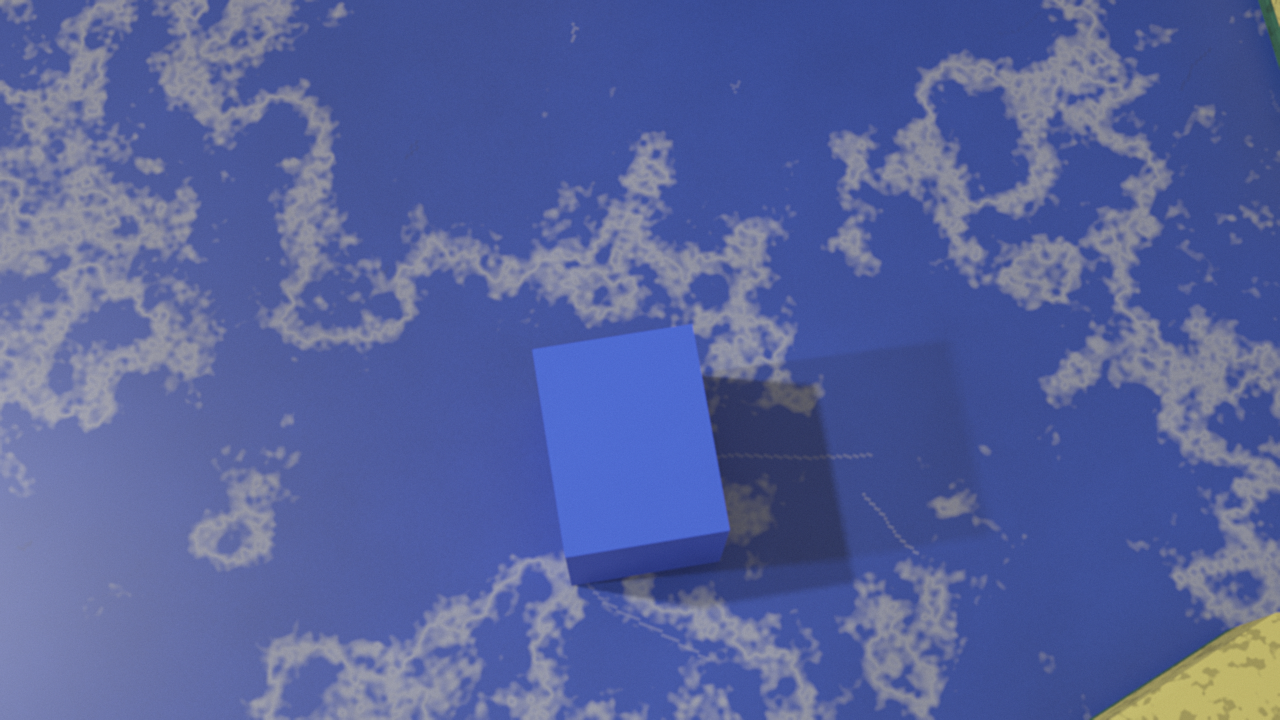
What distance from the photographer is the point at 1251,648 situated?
14.92 inches

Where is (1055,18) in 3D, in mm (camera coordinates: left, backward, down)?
(-106, -453, -87)

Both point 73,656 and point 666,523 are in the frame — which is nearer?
point 666,523

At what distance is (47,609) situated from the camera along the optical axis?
1.355 feet

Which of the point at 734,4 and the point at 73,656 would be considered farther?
the point at 734,4

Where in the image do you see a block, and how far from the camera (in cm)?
(631, 454), 37.9 cm

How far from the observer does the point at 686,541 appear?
0.38 metres

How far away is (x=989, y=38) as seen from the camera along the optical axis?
1.482 feet

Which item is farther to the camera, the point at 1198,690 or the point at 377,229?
the point at 377,229

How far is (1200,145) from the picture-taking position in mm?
445

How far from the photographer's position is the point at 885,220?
0.44 m

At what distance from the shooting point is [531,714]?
1.337 ft

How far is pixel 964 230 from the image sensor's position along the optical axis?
439mm

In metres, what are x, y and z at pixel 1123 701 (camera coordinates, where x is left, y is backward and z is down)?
(-0.108, -0.398, 0.076)

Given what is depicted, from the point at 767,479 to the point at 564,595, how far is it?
5.5cm

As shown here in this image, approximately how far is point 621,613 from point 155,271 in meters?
0.14

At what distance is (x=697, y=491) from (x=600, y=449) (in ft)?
0.07

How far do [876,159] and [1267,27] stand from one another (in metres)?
0.11
